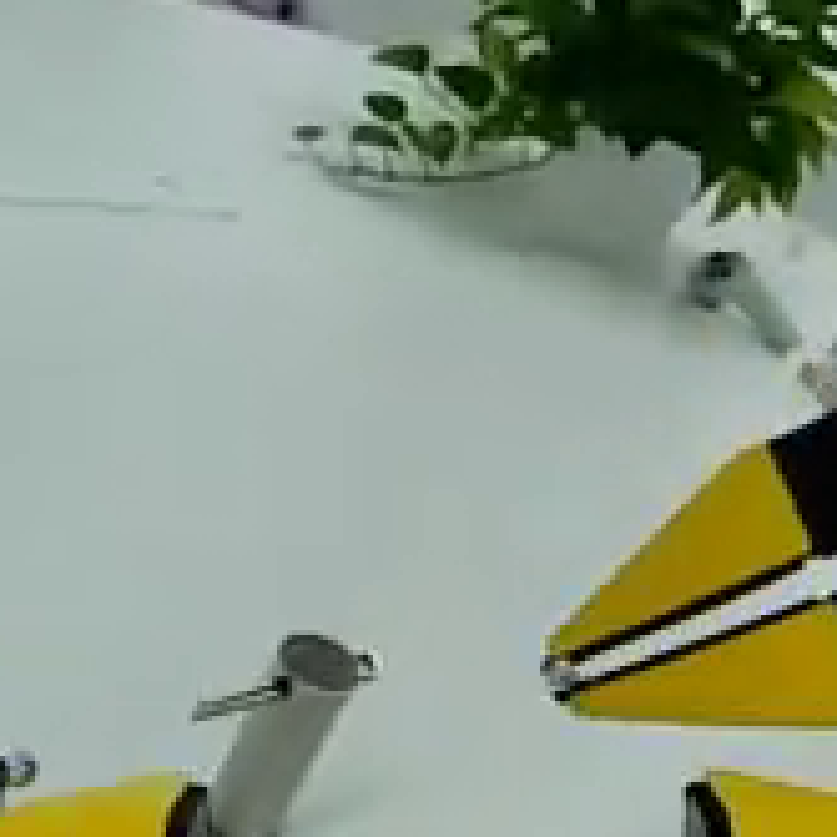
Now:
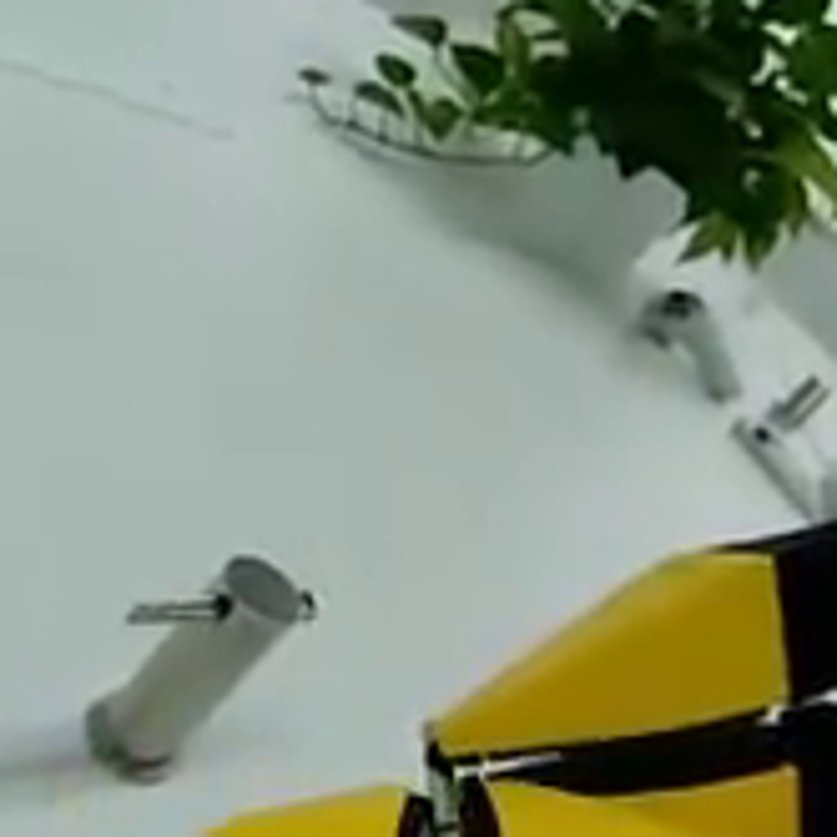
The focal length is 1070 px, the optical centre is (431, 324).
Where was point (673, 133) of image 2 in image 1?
[671, 102]
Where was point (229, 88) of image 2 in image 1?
[225, 166]
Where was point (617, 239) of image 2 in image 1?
[643, 217]
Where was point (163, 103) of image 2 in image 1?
[162, 198]
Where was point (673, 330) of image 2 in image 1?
[720, 291]
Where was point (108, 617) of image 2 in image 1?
[179, 718]
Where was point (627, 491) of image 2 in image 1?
[700, 466]
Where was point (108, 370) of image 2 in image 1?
[153, 475]
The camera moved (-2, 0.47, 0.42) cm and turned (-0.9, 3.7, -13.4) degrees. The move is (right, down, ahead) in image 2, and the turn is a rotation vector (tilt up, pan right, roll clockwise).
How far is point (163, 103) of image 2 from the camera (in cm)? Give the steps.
Same point in image 1: (162, 198)
Lens distortion: too large to triangulate
Depth by eye ≈ 61.0 cm
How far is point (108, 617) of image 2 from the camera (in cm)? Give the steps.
Same point in image 1: (179, 718)
Lens distortion: too large to triangulate
Depth by eye ≈ 27.4 cm
